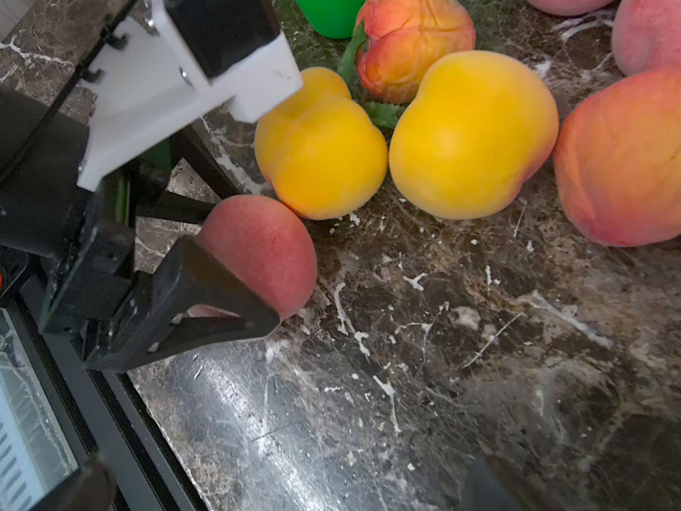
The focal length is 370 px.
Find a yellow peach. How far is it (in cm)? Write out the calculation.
Position in the image: (317, 154)
Edge pixels: (269, 183), (366, 113)
Apparent span = √((366 - 269)² + (183 - 113)²) = 120 px
Physical span ≈ 6.5 cm
Distance from the camera = focal length · physical span / apparent span = 370 · 6.5 / 120 = 20.0 cm
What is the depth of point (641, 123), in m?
0.156
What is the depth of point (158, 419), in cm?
26.4
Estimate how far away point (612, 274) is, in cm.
20.1
